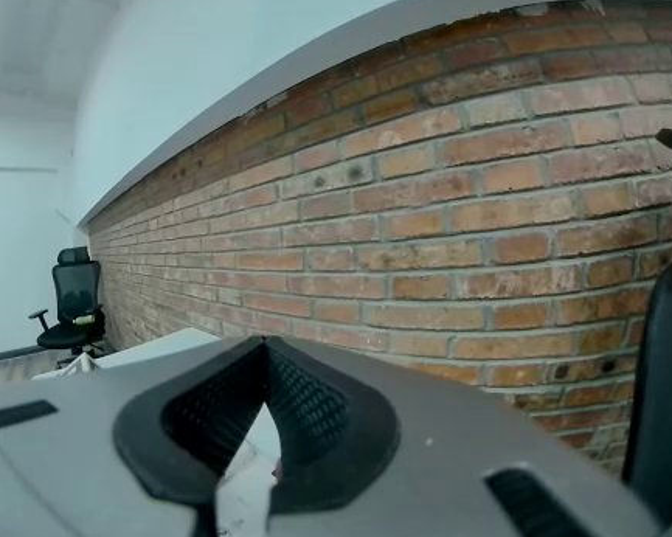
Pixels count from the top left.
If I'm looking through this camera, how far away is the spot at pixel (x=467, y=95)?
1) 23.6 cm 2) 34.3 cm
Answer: 2
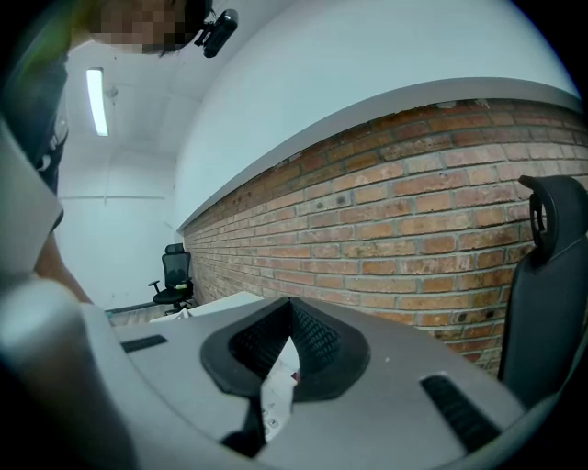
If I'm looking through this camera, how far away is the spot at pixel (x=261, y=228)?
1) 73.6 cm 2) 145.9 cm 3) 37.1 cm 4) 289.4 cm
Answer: 1
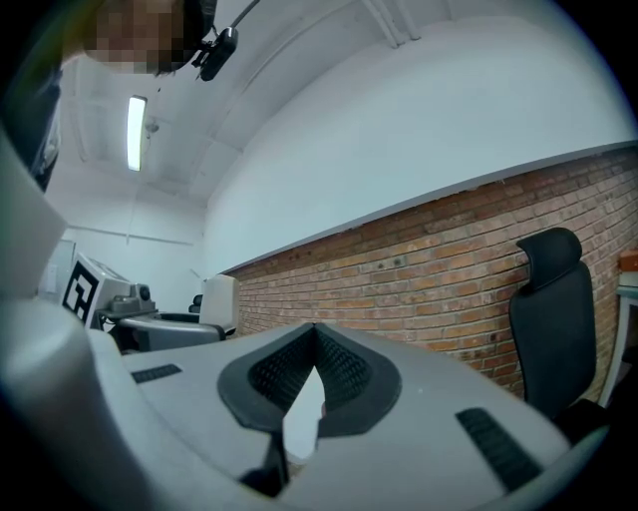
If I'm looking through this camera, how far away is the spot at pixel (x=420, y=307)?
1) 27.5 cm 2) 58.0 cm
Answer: 2
